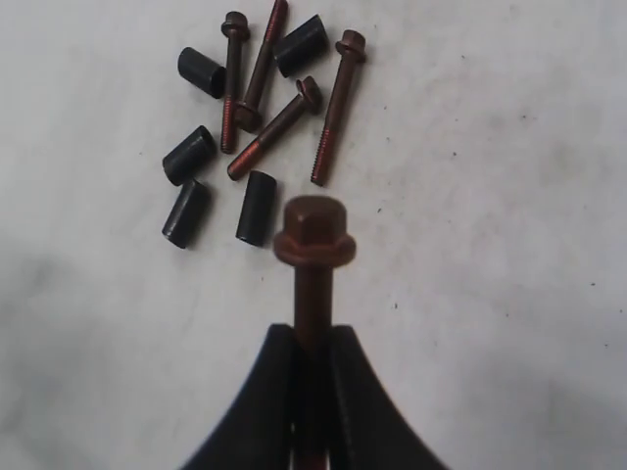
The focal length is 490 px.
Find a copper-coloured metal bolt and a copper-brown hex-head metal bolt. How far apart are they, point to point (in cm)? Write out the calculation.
Copper-coloured metal bolt: pixel (314, 244), depth ≈ 9.8 cm
Copper-brown hex-head metal bolt: pixel (351, 46), depth ≈ 27.2 cm
Offset across the image ≈ 10.1 cm
Depth offset = 27.2 - 9.8 = 17.4 cm
Straight-line distance = √(offset across the image² + depth offset²) = √(10.1² + 17.4²) = 20.1 cm
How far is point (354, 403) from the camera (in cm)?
8.8
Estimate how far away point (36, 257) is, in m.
0.354
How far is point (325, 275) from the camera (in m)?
0.102
